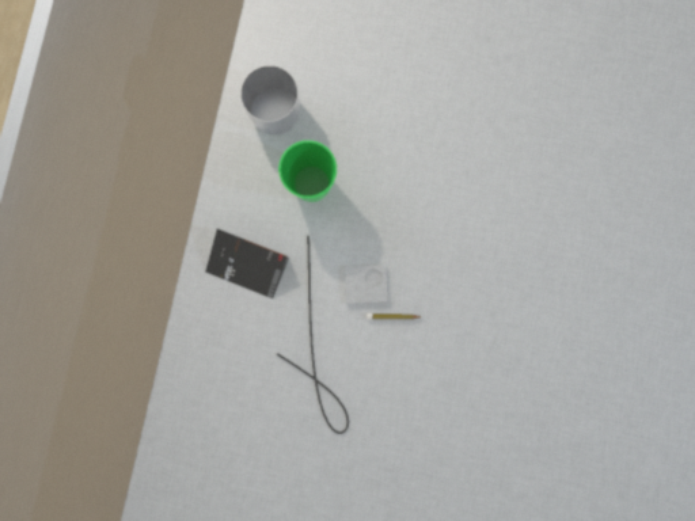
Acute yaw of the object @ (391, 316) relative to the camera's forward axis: 88 degrees
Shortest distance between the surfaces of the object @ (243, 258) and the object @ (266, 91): 16 cm
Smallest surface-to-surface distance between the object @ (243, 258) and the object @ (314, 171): 8 cm
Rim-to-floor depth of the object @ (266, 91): 8 cm
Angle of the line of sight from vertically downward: 5 degrees
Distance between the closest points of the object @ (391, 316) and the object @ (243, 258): 14 cm
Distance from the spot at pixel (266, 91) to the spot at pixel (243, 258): 26 cm
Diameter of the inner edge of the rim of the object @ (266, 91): 8 cm
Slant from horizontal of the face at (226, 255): 31 degrees
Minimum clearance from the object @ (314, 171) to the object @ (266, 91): 5 cm
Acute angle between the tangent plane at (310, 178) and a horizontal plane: 0 degrees
